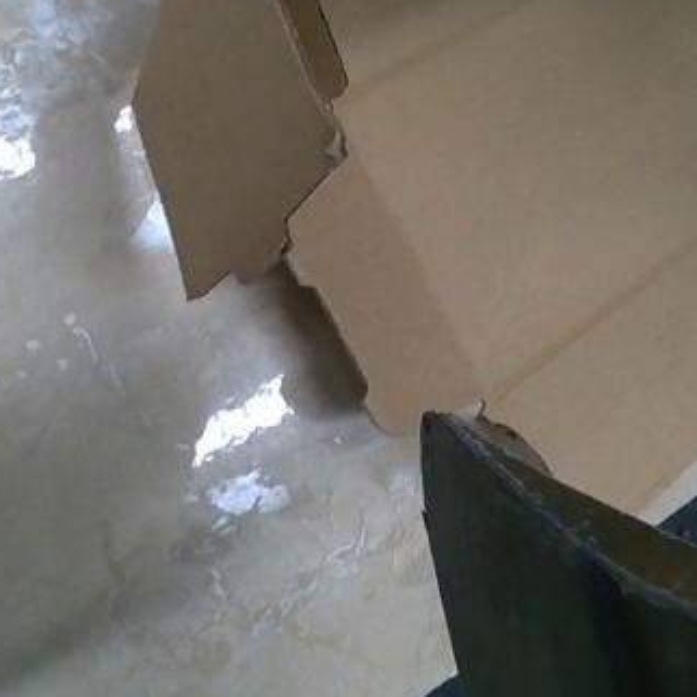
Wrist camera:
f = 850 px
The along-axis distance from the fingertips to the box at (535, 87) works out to 125 millimeters.
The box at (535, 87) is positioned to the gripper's right.
